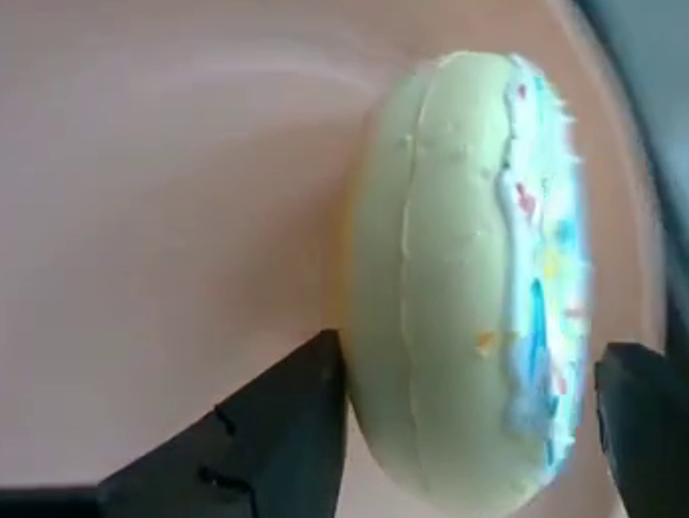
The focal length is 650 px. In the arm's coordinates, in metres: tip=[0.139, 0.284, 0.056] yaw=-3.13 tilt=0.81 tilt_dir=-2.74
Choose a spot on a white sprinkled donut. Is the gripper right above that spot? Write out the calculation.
White sprinkled donut: pixel (464, 301)
Where the gripper would land: (480, 362)
Gap right in the image: about -0.016 m
Gap up in the image: about 0.013 m
Image right, in the arm's axes = (cos(yaw), sin(yaw)) = (cos(-3.13), sin(-3.13)) = (-1.000, -0.012)
Image up, in the arm's axes = (-sin(yaw), cos(yaw)) = (0.012, -1.000)
Move = gap right * image right + gap up * image up = -0.016 * (-1.000, -0.012) + 0.013 * (0.012, -1.000) = (0.016, -0.013) m
New position = tip + move = (0.139, 0.284) + (0.016, -0.013) = (0.155, 0.271) m
Length of the move = sqrt(0.016^2 + (-0.013)^2) = 0.021 m
Lined up (within 0.02 m)? 0.021 >= 0.02, so no
